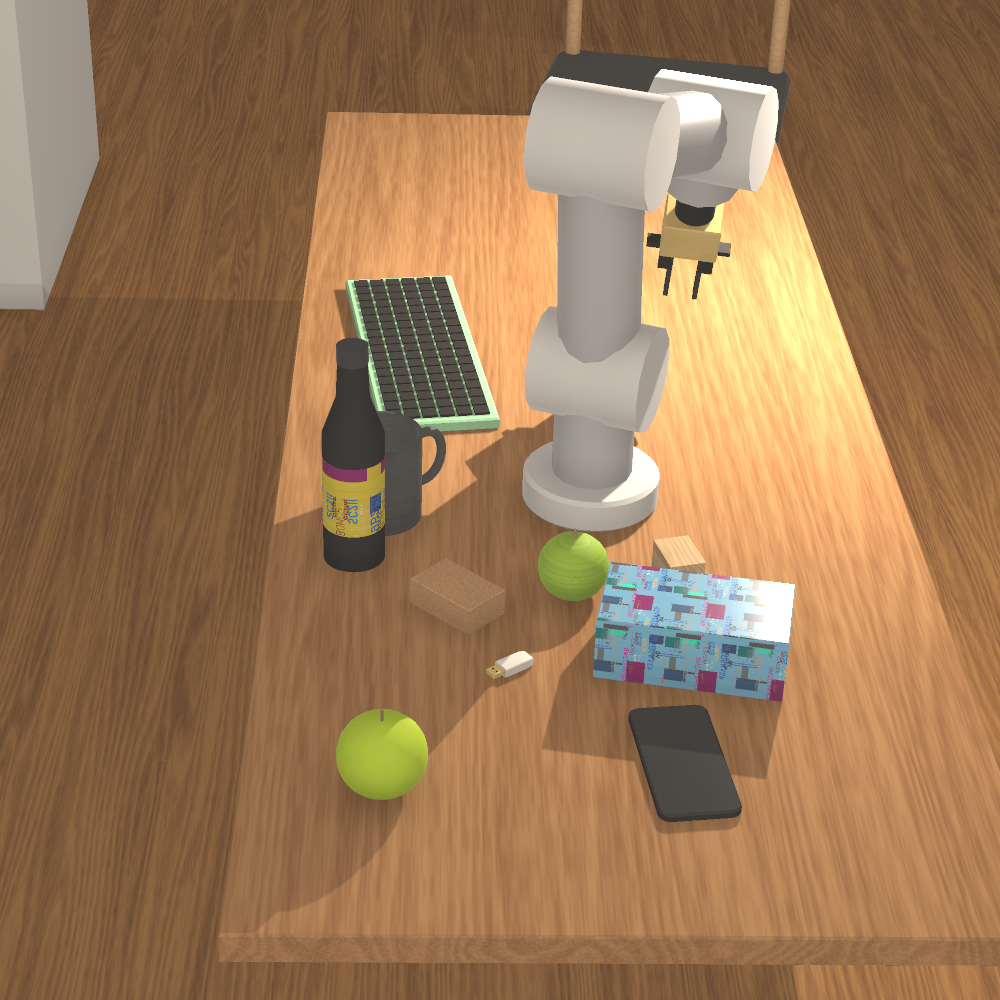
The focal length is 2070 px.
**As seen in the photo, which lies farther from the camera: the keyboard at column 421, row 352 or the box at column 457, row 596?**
The keyboard lies farther out.

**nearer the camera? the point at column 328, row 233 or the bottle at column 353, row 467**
The bottle at column 353, row 467 is nearer.

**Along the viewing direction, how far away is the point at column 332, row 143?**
Looks like 2.92 metres.

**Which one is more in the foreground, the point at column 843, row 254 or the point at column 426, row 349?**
The point at column 426, row 349, by the look of it.

